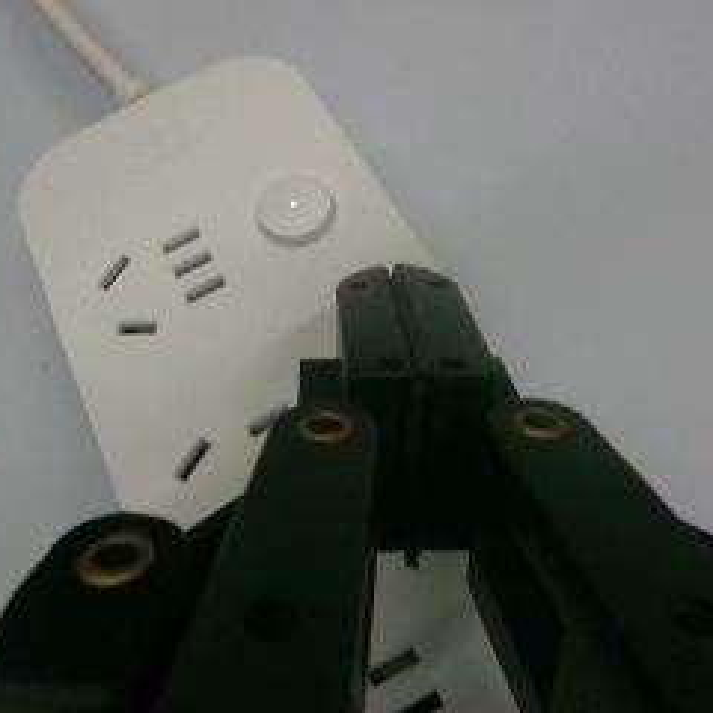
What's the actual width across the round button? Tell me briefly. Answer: 15 mm wide.
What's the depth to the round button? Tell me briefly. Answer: Maybe 123 mm.
